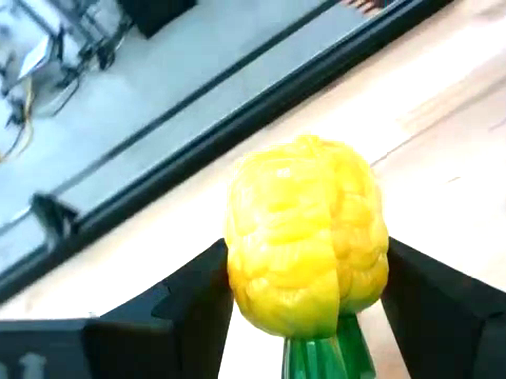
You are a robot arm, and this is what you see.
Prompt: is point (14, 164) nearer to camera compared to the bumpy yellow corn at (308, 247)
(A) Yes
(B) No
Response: B

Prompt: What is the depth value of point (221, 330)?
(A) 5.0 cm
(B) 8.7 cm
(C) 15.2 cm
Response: B

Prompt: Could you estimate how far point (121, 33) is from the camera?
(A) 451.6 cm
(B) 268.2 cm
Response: B

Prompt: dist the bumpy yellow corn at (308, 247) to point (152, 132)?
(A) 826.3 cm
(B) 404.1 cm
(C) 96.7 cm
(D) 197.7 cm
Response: D

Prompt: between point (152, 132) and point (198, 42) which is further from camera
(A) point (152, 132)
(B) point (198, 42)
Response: B

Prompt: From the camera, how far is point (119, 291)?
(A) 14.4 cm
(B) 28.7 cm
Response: B

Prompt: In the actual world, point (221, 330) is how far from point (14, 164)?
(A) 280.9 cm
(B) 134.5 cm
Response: A

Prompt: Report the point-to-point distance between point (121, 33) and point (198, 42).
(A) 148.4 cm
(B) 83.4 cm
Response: B

